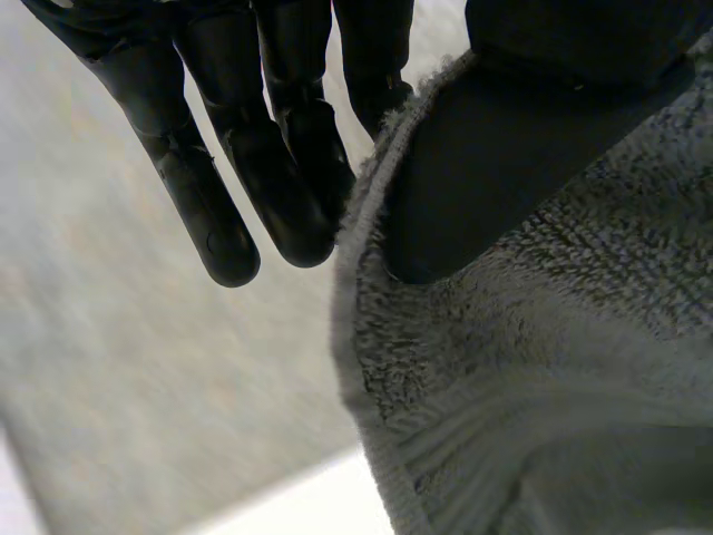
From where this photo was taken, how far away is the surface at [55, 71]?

59.0cm

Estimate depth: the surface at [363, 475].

56.0cm

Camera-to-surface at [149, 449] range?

57.9cm

